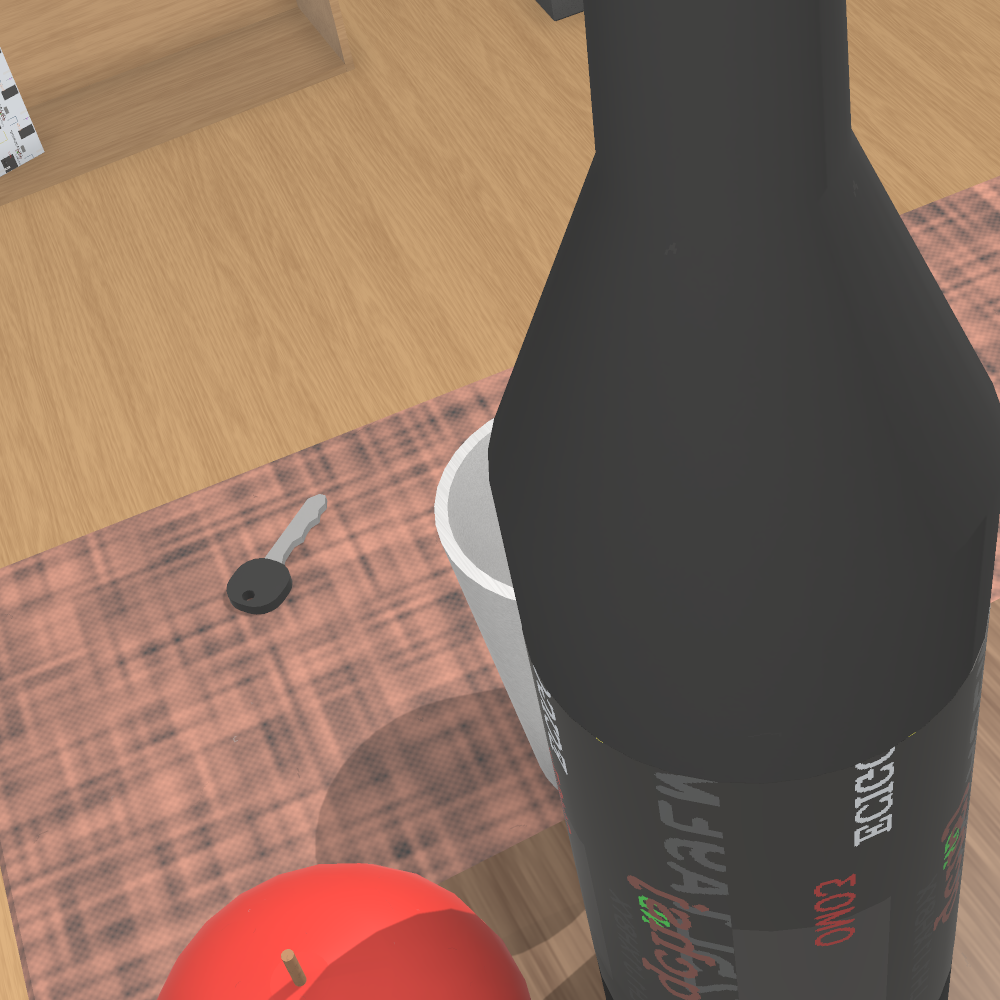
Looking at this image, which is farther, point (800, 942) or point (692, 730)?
point (800, 942)

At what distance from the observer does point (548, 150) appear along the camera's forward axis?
5.941 feet

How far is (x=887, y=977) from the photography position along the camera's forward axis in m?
0.298

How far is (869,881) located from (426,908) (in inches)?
3.94

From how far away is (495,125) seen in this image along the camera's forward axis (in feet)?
6.102

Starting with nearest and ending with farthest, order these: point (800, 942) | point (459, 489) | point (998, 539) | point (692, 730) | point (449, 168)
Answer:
point (692, 730) → point (800, 942) → point (459, 489) → point (998, 539) → point (449, 168)

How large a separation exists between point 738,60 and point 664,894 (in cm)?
15.1

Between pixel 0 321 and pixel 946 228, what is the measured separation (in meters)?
1.383

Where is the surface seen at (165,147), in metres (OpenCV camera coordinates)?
(-0.397, -0.418, 1.932)

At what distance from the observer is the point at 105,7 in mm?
1982

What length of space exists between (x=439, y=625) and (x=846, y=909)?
21.2 cm

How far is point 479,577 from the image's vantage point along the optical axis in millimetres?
352

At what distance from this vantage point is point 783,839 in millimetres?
254

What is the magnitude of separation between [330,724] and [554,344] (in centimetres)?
25.1

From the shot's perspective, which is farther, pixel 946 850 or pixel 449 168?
pixel 449 168

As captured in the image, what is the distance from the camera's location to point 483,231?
172.9cm

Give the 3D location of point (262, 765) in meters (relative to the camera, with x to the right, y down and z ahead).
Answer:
(-0.065, 0.072, 0.444)

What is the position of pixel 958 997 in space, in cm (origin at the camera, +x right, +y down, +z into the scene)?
(10.4, 11.3, 37.0)

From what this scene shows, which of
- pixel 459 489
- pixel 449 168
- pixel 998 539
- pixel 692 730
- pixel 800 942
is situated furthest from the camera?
pixel 449 168

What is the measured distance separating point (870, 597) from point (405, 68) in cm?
184.2

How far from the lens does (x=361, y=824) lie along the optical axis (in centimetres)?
42.6

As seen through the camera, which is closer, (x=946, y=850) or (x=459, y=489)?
(x=946, y=850)

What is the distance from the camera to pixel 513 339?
1.603 m
